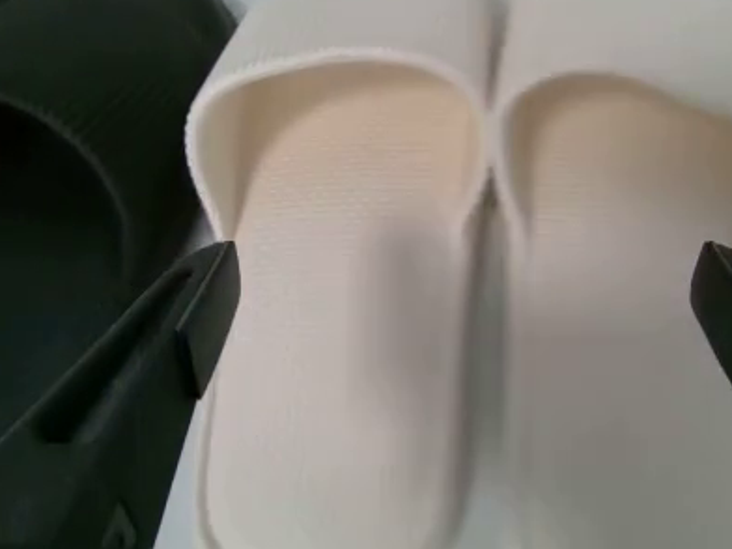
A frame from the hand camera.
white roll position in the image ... white roll not visible
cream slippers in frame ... yes
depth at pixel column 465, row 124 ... 22.9 centimeters
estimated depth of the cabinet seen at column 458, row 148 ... no cabinet visible
